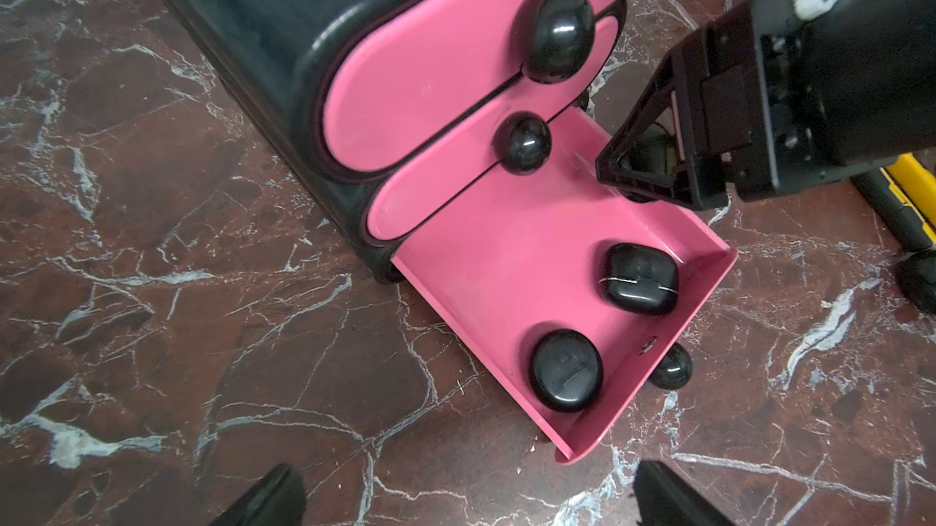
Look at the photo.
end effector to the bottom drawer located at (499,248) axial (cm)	17.2
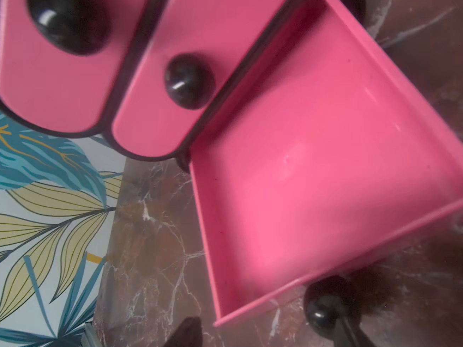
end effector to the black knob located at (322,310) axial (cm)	2.2
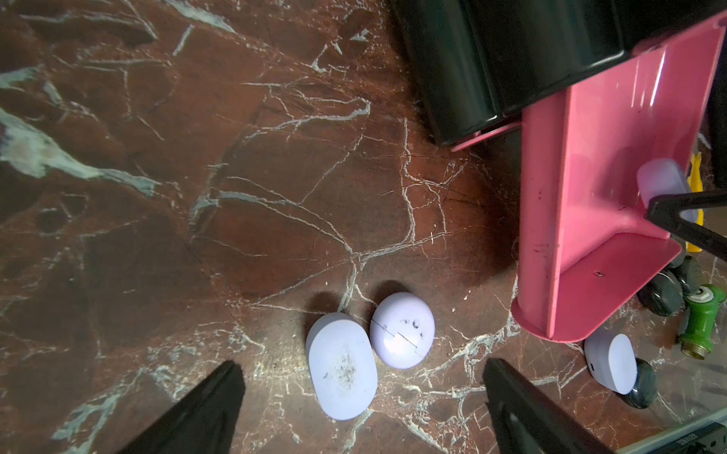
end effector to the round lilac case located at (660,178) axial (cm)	11.0
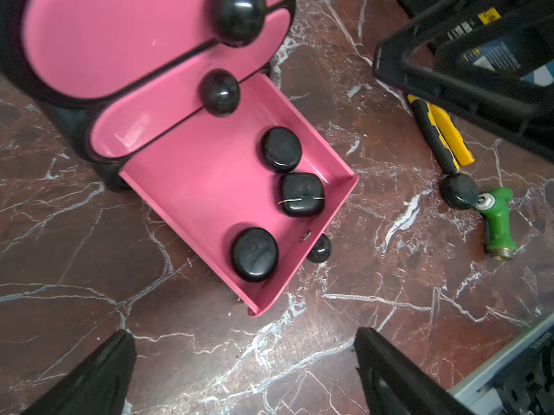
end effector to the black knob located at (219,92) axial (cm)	11.3
